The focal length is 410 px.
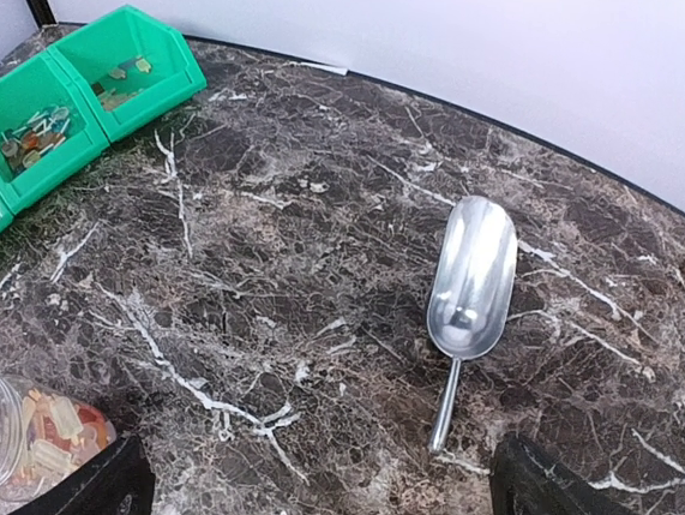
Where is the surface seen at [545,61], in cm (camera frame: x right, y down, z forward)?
(21.5, -20.3, 36.3)

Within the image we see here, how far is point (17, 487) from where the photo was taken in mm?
165

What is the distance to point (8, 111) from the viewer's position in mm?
358

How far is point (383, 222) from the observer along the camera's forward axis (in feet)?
1.141

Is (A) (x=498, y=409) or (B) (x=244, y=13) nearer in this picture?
(A) (x=498, y=409)

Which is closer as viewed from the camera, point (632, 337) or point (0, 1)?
point (632, 337)

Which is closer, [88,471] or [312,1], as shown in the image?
[88,471]

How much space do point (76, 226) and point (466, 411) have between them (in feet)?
1.218

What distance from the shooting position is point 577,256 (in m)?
0.343

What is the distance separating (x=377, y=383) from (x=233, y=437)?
4.22 inches

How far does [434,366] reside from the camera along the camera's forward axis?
28.9cm

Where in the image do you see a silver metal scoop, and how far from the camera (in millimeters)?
[469, 282], 266 millimeters

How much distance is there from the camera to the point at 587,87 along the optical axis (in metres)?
0.360

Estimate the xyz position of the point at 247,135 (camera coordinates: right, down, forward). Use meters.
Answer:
(-0.094, -0.123, 0.392)

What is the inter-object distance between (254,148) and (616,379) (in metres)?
0.392

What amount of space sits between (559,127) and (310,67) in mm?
303

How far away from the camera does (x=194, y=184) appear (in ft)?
1.176

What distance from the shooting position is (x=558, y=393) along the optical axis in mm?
280
